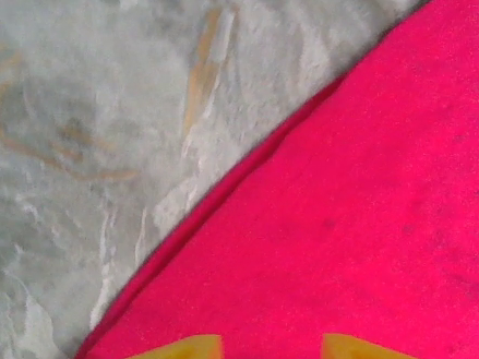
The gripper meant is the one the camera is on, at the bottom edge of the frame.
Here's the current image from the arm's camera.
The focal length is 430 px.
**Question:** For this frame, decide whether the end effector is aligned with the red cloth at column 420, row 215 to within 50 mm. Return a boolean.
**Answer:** false

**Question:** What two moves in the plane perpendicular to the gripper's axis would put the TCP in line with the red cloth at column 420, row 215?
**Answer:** 75 mm to the right / 29 mm down

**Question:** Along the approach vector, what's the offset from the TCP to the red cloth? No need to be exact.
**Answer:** 122 mm

